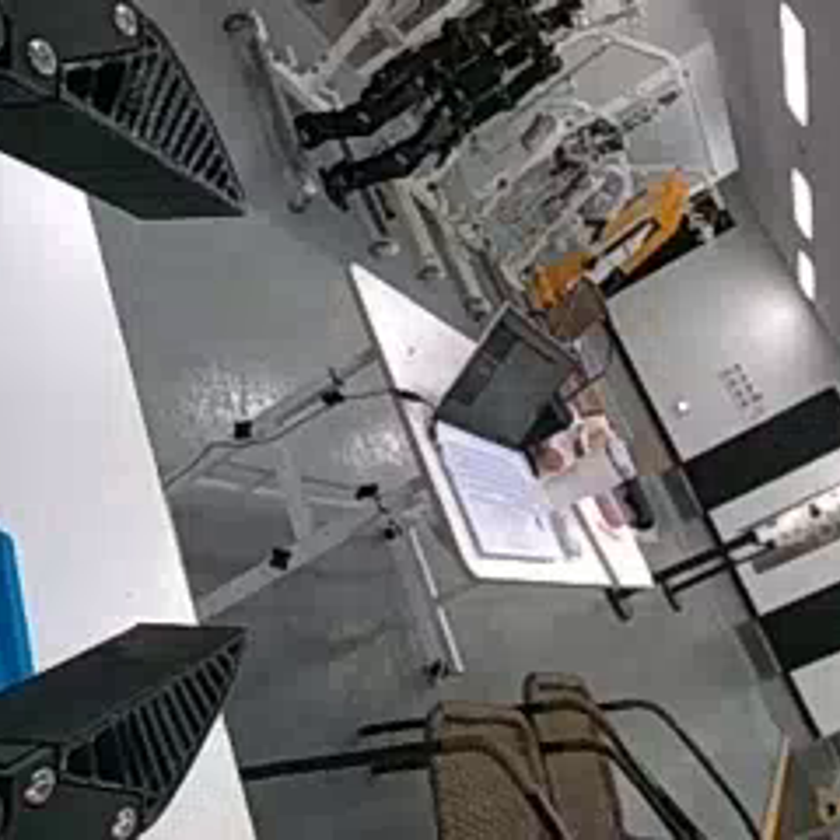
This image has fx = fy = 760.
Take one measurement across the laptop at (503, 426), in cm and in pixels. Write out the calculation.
True span ≈ 40.7 cm
Opposite edges: (499, 556), (508, 308)
Span in the image = √((508 − 499)² + (556 − 308)²) = 248 px
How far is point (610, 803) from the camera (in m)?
1.796
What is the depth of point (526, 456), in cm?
163.4
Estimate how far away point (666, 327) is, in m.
8.153
